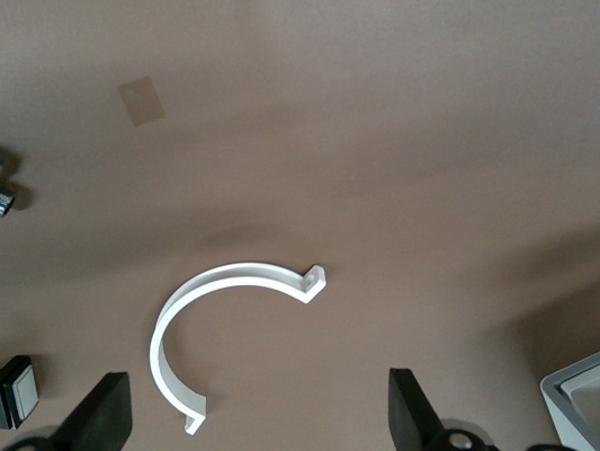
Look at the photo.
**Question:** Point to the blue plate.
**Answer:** I can't spot any blue plate.

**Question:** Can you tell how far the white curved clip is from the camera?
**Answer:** Looks like 349 mm.

